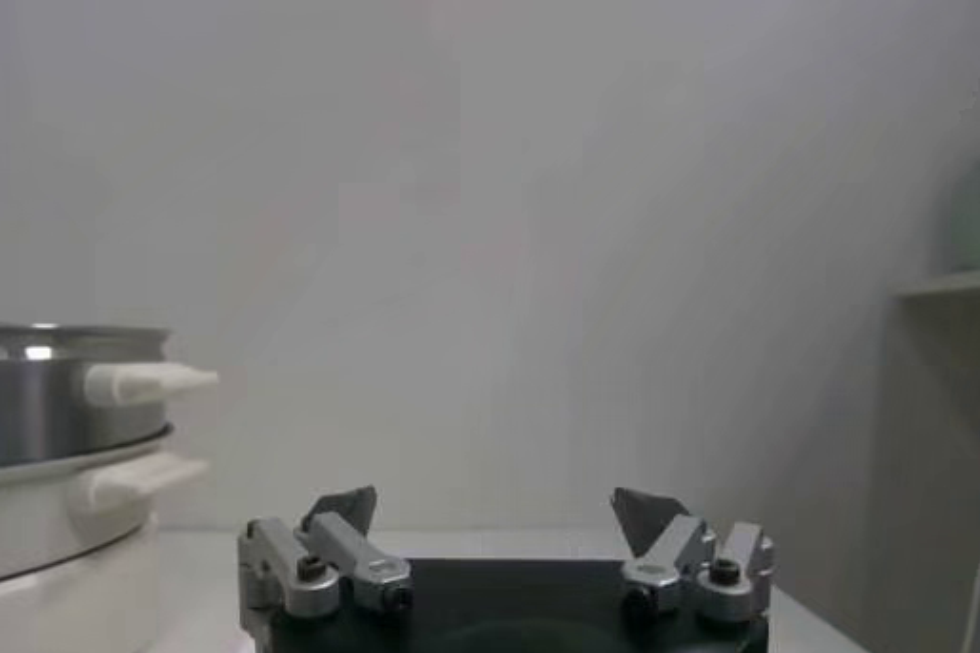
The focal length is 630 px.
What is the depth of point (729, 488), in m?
0.768
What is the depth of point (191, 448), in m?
0.707
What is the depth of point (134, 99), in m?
0.694
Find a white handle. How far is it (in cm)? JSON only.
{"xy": [115, 484], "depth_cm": 34.7}
